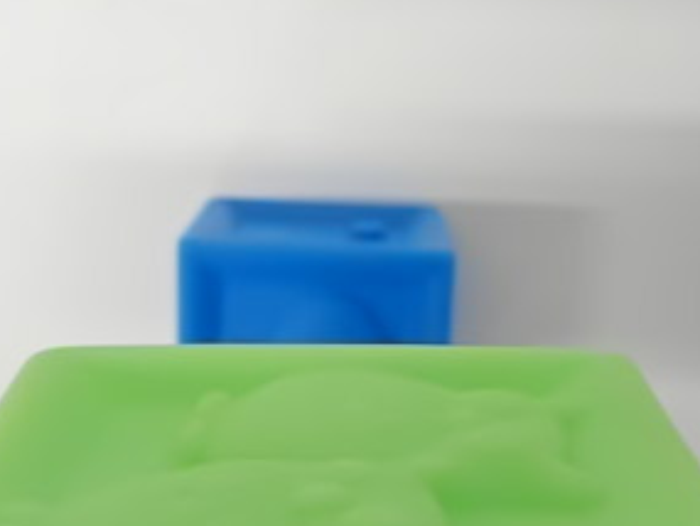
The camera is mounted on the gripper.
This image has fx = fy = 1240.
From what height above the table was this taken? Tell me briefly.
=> It's 28.7 cm up.
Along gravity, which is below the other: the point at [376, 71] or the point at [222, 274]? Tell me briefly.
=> The point at [376, 71] is lower.
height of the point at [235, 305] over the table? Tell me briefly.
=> It's 5.0 cm up.
